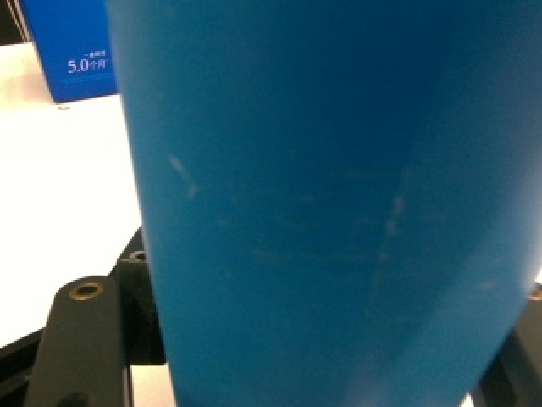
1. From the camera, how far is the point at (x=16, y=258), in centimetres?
17 centimetres
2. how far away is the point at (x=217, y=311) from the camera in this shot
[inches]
2 inches
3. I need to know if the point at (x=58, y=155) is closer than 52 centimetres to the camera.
yes
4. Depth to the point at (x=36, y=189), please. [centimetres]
22 centimetres
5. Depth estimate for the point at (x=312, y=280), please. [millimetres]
47 millimetres
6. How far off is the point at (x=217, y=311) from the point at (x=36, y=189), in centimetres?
22 centimetres
